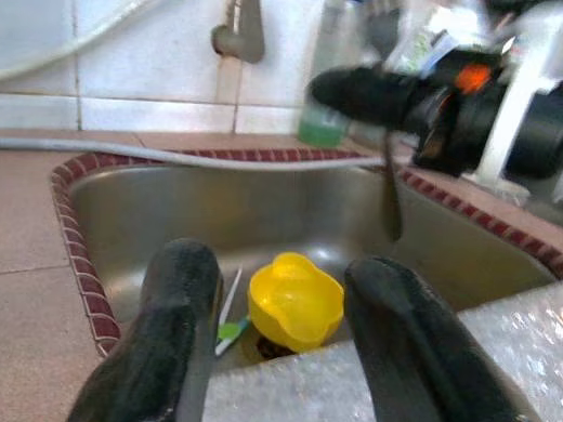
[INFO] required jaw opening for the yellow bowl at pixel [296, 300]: 10.3 cm
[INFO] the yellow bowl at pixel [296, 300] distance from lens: 47.9 cm
